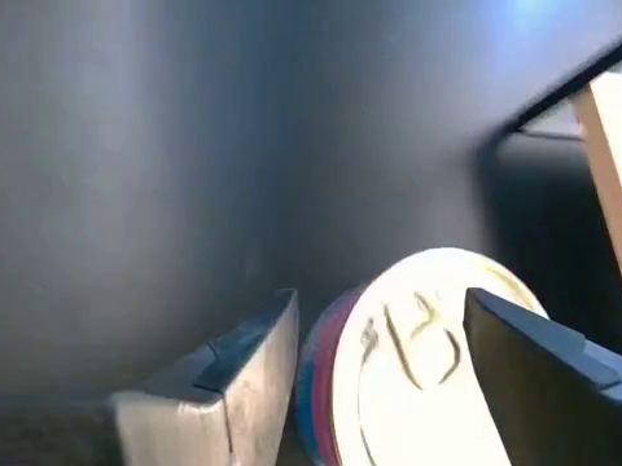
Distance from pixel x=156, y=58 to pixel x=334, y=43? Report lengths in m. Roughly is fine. approx 0.08m
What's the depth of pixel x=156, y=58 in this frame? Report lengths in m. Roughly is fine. I'd estimate 0.16m.
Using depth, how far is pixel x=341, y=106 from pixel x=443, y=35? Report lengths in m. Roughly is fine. Around 0.09m.
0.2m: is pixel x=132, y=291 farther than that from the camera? nope
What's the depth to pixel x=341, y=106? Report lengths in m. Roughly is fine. The camera is 0.18m from pixel x=341, y=106.
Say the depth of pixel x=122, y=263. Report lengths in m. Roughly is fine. 0.14m or so.
